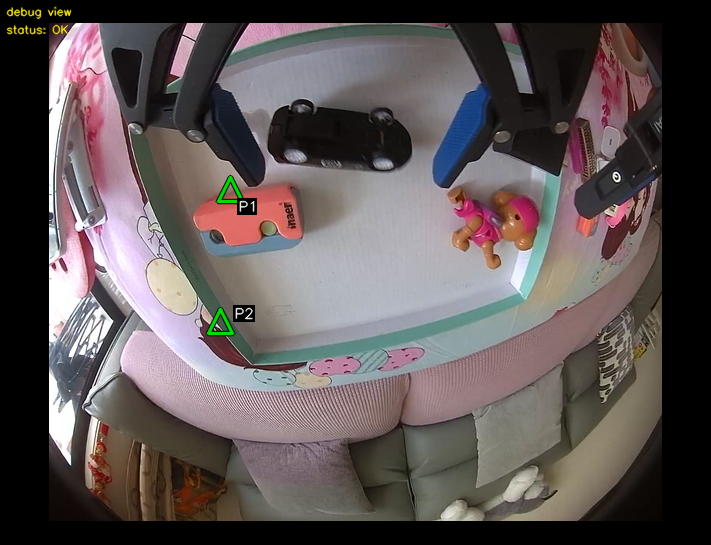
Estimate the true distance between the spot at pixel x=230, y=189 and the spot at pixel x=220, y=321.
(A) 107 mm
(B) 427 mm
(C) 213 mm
(A)
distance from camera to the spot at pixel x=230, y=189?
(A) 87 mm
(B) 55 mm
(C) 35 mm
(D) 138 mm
(D)
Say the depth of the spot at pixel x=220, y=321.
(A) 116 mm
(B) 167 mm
(B)
